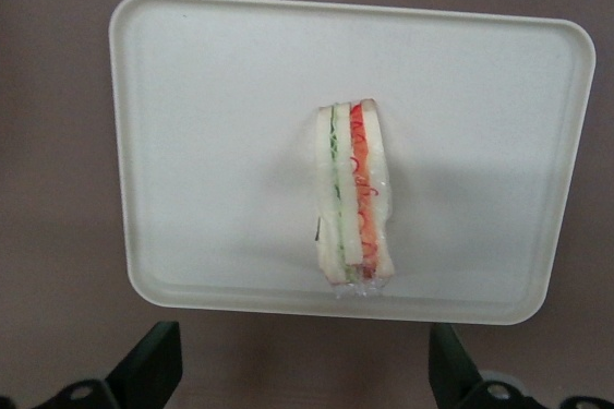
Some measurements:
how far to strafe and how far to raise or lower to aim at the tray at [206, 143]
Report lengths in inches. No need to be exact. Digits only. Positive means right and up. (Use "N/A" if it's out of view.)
-4, 2

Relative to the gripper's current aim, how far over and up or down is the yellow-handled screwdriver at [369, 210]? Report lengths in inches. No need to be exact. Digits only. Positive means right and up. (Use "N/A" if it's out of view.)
N/A

